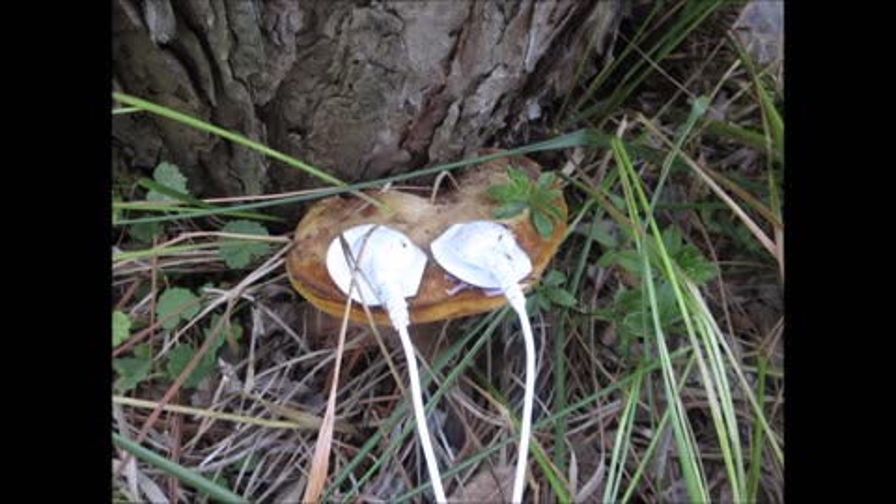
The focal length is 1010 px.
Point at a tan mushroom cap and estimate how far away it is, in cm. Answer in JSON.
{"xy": [420, 236], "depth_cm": 48.2}
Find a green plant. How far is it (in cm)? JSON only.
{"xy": [529, 200], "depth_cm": 47.8}
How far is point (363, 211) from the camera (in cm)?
49.4
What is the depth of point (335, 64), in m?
0.473
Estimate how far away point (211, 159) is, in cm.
51.8
